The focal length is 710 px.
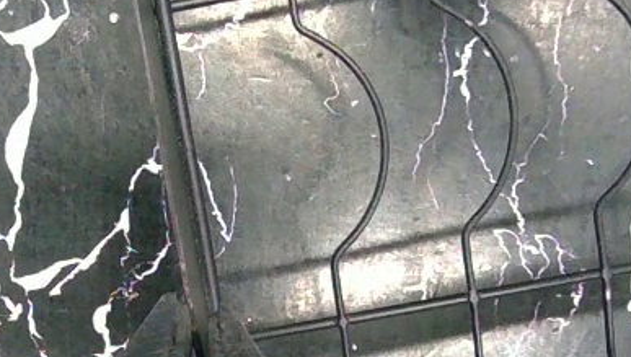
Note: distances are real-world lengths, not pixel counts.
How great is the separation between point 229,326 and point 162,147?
97mm

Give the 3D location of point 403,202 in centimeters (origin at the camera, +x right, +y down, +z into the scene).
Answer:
(2.6, 0.8, 22.3)

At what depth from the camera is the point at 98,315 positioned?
21.3 cm

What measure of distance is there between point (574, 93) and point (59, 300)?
169mm

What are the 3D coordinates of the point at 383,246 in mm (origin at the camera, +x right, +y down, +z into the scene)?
(20, 22, 223)

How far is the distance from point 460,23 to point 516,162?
4.5cm

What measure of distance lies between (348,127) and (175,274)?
6.9 centimetres

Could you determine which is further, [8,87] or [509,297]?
[509,297]

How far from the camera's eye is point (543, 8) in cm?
22.2

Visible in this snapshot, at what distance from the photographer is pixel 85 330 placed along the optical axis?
21.3cm

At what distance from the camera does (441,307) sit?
228mm

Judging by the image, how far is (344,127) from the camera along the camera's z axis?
218 millimetres

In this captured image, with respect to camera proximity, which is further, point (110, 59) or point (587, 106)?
point (587, 106)

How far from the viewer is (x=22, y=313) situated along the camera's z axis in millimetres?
210

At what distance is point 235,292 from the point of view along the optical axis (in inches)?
8.60

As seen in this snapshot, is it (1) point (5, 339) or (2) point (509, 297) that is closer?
(1) point (5, 339)

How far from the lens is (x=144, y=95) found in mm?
208

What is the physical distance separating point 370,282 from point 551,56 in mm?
86

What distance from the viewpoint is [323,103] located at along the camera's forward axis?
21.6 centimetres

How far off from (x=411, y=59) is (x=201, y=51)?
6.2 cm

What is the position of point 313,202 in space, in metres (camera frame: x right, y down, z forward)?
(-0.001, 0.008, 0.219)
